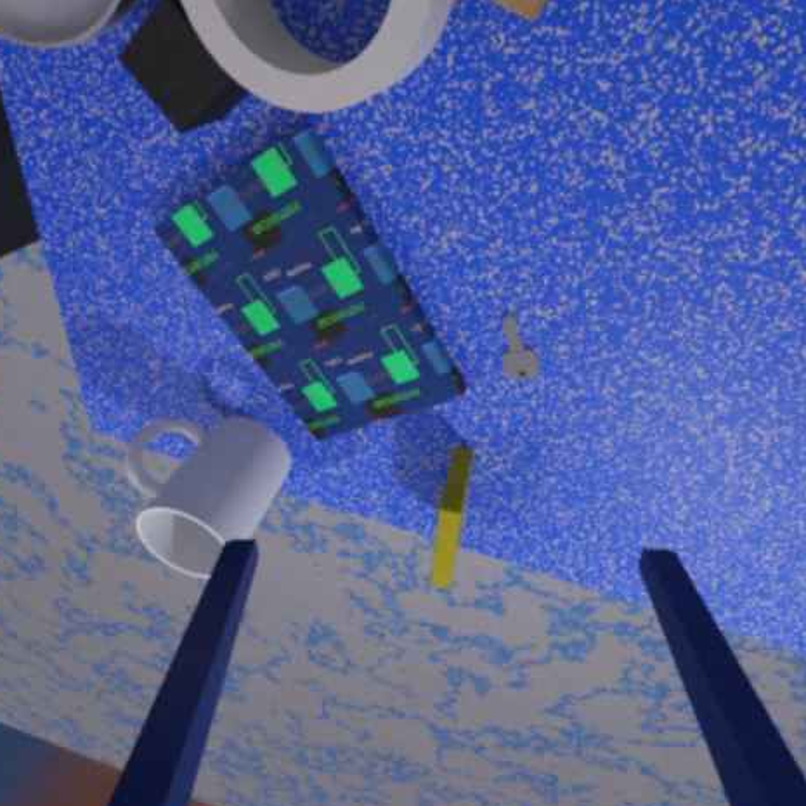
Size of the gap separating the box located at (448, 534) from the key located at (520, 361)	0.067 m
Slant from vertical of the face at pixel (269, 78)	90°
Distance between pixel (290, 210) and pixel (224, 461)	0.182 m
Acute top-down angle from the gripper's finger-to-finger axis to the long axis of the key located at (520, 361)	71°
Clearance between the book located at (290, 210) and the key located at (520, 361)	0.026 m
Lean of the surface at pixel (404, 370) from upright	90°
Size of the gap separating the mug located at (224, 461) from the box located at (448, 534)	0.126 m
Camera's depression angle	49°
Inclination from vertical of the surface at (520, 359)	89°
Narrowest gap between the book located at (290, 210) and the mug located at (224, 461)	0.039 m
